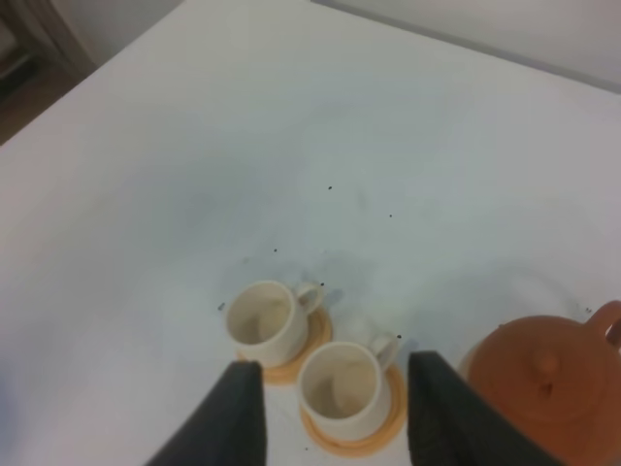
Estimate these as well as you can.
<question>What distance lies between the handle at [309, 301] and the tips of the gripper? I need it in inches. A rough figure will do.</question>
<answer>Distance from the claw tips to the handle at [309, 301] is estimated at 13 in.</answer>
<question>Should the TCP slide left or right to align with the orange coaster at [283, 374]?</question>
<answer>The orange coaster at [283, 374] lies to the gripper's left.</answer>
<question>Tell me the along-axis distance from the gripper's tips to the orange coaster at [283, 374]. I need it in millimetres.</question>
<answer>Counting only the direction the gripper points, the orange coaster at [283, 374] is ahead of the jaw tips by 274 mm.</answer>
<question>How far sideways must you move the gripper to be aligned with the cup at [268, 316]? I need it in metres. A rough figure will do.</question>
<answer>The off-center distance of the cup at [268, 316] from the gripper centerline is 0.03 m left.</answer>
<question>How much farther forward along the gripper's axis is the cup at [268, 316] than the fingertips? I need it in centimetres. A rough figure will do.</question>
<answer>In the pointing direction, the distance still to close between the jaws and the cup at [268, 316] is 31 cm.</answer>
